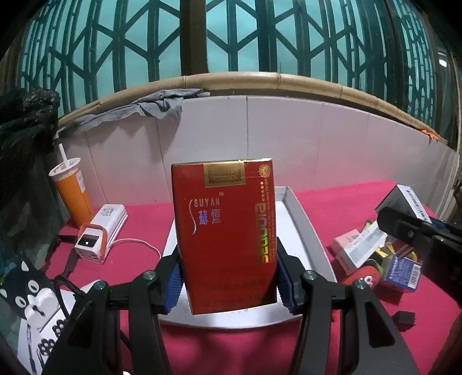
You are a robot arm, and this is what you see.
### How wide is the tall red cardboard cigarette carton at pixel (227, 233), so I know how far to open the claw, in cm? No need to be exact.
approximately 5 centimetres

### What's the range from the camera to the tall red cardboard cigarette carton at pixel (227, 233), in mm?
approximately 85 millimetres

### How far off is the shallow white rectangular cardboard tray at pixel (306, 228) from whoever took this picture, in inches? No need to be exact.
approximately 13 inches

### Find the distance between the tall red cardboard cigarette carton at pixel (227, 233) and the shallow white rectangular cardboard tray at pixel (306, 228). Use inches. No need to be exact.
approximately 11 inches

